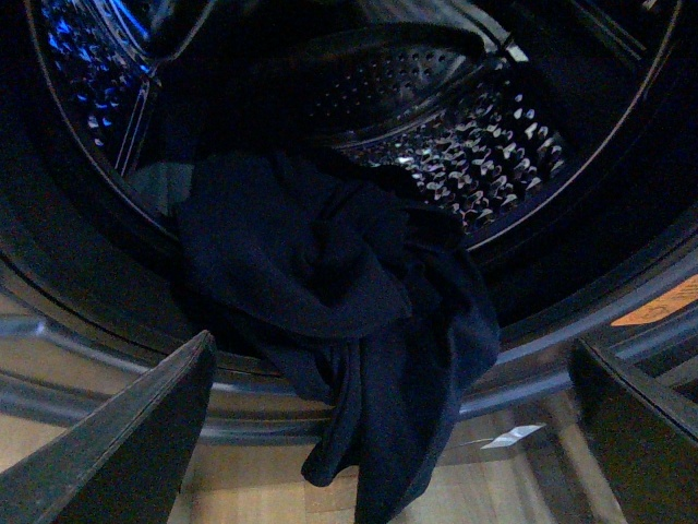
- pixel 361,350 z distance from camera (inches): 11.1
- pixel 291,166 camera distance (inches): 16.0
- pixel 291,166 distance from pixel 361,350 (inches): 8.0
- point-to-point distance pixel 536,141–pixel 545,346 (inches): 12.0
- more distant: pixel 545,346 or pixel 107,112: pixel 107,112
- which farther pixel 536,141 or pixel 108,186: pixel 536,141
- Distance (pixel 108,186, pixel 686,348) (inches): 17.2
